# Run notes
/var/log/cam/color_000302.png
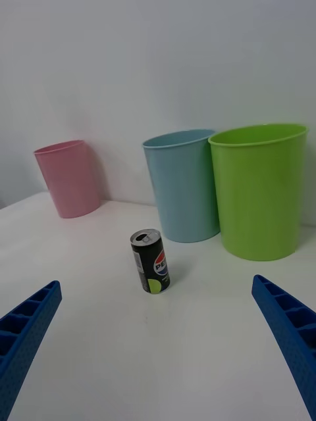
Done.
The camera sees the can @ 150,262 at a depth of forty-three centimetres.
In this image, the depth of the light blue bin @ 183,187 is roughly fifty-two centimetres.
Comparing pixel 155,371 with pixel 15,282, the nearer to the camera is pixel 155,371.
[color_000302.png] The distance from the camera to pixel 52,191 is eighty-one centimetres.
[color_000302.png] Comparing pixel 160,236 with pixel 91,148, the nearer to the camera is pixel 160,236.
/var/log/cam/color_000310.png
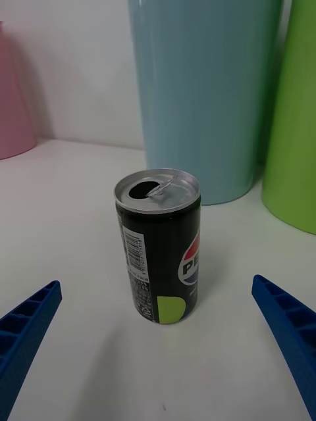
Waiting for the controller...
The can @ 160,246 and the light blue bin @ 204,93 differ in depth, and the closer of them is the can.
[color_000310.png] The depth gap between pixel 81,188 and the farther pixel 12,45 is eleven centimetres.
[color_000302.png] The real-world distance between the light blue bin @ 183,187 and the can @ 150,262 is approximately eighteen centimetres.
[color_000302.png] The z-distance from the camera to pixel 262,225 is forty-five centimetres.
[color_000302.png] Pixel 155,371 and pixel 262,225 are twenty-eight centimetres apart.
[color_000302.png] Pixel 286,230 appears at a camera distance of forty-five centimetres.
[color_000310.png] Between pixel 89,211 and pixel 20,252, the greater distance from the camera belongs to pixel 89,211.
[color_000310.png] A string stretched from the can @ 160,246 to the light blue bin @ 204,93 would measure seventeen centimetres.
